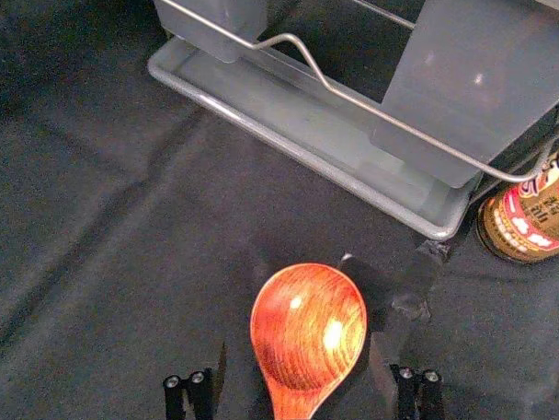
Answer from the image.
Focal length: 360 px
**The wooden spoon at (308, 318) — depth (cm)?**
Approximately 19.9 cm.

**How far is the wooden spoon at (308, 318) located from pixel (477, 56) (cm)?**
14.4 cm

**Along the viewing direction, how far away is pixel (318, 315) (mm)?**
Maybe 198 mm.

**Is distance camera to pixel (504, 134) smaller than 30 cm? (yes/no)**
Yes.

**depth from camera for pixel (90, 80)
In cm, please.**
Its depth is about 27.0 cm.

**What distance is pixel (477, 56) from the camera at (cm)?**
Looks like 13.0 cm.

